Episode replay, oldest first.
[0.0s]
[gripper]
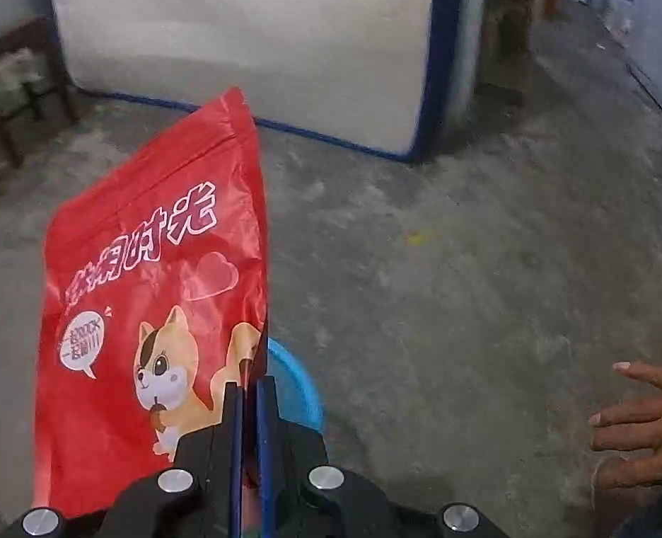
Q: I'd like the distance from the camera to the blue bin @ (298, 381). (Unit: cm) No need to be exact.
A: 43 centimetres
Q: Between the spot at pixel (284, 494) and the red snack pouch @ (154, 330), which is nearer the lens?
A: the spot at pixel (284, 494)
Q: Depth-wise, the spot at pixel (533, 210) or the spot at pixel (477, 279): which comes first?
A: the spot at pixel (477, 279)
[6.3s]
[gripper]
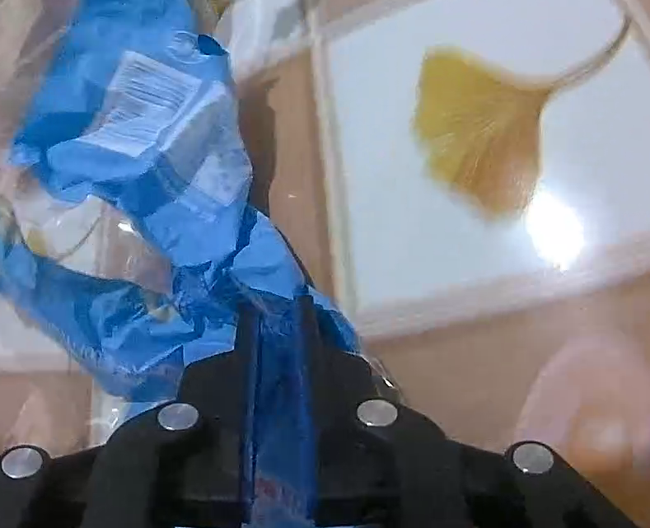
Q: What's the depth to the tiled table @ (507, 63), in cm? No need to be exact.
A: 12 centimetres
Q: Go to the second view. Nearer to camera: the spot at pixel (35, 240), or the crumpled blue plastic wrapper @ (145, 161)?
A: the crumpled blue plastic wrapper @ (145, 161)
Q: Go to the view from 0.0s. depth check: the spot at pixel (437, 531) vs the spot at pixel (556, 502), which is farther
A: the spot at pixel (556, 502)
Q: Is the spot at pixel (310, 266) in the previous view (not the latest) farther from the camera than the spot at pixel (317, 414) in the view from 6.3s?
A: yes
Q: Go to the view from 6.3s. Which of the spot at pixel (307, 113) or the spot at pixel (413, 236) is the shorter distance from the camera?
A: the spot at pixel (413, 236)
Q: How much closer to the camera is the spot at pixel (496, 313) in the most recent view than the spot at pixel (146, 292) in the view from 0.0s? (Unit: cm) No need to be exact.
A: 5 centimetres
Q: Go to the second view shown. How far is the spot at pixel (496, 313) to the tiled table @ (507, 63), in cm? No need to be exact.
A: 6 centimetres
